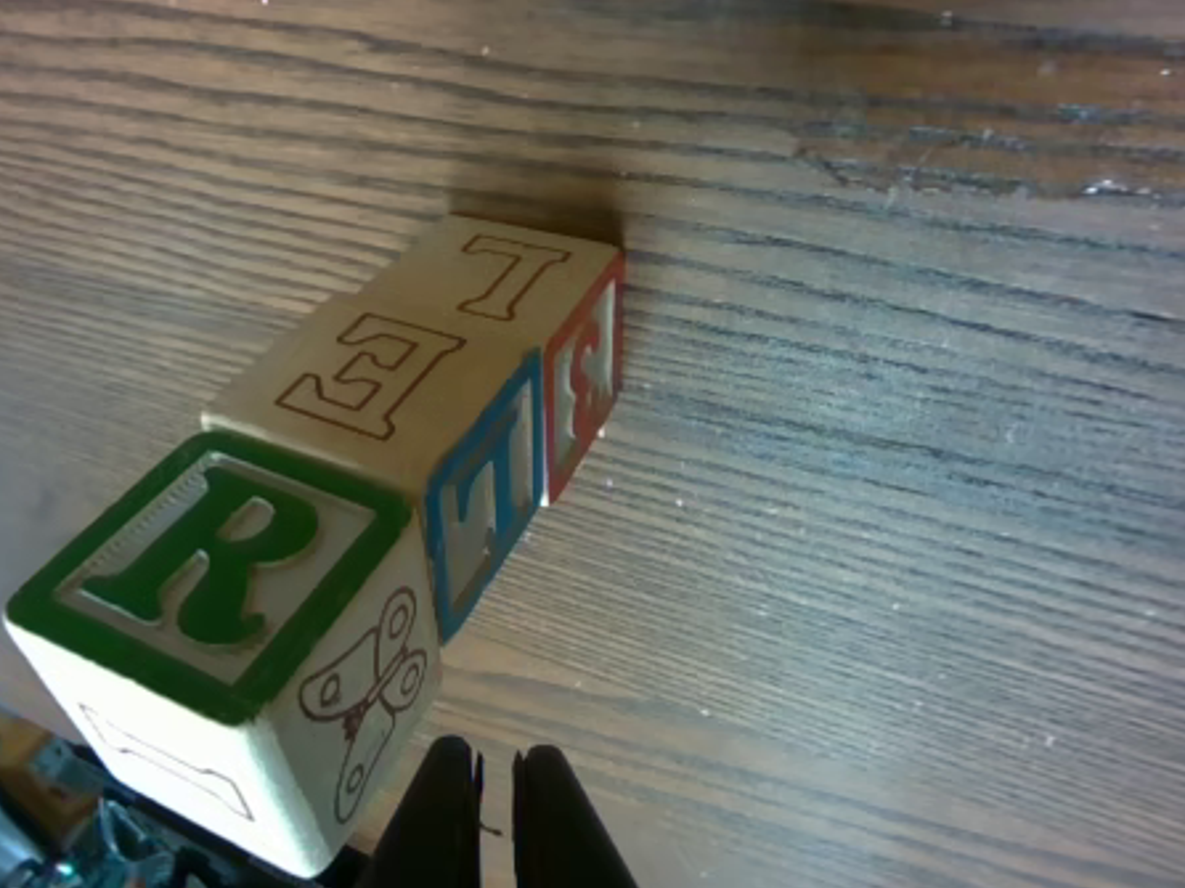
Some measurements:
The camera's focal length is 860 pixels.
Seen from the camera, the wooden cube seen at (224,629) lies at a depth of 3 inches.
